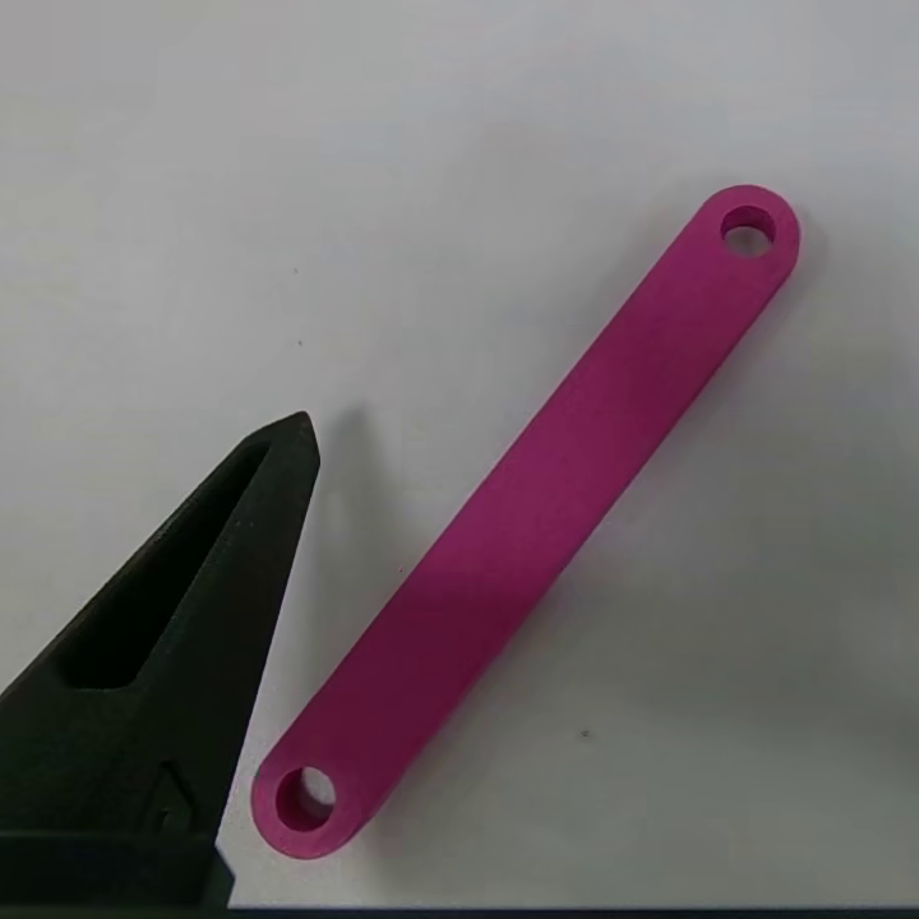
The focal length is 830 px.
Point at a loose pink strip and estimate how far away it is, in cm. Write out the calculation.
Pixel: (527, 517)
Edge pixels: (273, 846), (782, 198)
Apparent span = sqrt((782 - 273)^2 + (846 - 198)^2) = 824 px
True span ≈ 12.8 cm
Depth = focal length * true span / apparent span = 830 * 12.8 / 824 = 12.9 cm
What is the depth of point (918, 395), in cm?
13.7
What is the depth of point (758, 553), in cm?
13.3
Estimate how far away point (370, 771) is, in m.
0.122
